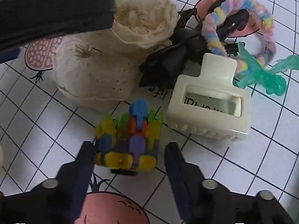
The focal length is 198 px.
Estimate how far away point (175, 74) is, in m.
0.125
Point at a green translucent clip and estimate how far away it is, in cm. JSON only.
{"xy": [272, 71], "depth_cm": 11.6}
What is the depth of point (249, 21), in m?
0.153
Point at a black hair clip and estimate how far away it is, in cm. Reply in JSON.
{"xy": [176, 58], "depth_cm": 12.3}
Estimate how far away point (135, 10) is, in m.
0.137
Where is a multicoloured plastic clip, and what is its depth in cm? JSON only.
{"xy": [129, 141], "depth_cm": 10.6}
